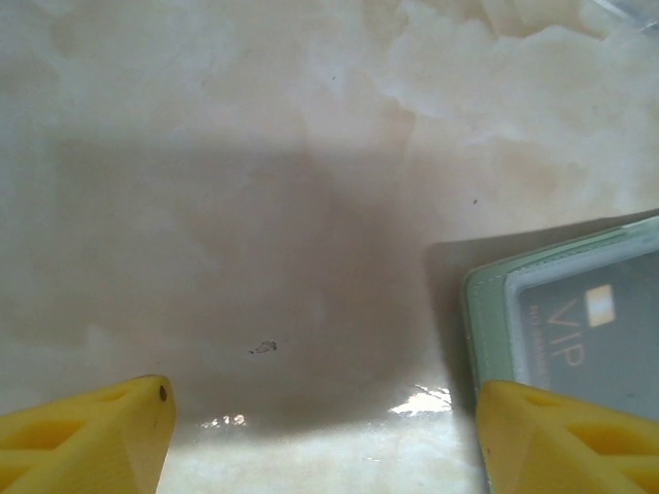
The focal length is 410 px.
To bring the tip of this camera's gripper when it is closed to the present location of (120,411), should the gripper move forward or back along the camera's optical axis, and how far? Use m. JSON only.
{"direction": "back", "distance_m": 0.021}

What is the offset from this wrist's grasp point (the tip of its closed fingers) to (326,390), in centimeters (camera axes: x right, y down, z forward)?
(0.0, 0.5, 2.1)

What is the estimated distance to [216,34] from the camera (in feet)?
0.34

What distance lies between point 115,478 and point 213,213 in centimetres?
6.2

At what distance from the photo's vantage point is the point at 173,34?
0.10 meters

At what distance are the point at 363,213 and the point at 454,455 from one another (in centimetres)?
7.9

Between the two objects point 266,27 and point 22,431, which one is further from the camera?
point 266,27

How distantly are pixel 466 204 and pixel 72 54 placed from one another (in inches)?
4.37

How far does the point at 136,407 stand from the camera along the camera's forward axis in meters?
0.08

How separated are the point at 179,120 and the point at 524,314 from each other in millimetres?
109

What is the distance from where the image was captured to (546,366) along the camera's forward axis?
0.12 metres

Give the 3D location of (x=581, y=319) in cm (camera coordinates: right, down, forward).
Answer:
(7.7, 2.1, 12.0)

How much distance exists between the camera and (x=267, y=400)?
0.369 ft

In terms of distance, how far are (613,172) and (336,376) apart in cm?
10.5

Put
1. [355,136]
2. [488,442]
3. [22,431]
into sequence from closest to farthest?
[22,431] → [488,442] → [355,136]

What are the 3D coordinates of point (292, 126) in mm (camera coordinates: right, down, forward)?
(-8, -33, 108)

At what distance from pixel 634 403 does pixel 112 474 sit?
0.14m

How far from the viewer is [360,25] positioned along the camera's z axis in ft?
0.36

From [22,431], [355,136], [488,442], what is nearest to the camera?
[22,431]

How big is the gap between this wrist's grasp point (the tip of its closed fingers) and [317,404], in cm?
2.3

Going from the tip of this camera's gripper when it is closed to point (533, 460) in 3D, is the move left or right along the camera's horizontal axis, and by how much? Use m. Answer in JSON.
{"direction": "right", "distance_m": 0.036}

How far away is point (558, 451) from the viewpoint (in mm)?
63

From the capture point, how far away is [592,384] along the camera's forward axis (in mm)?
121

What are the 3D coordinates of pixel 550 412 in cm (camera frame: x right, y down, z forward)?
(4.2, 3.0, 7.4)

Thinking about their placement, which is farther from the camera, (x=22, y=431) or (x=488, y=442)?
(x=488, y=442)

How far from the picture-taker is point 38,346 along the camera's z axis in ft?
0.34
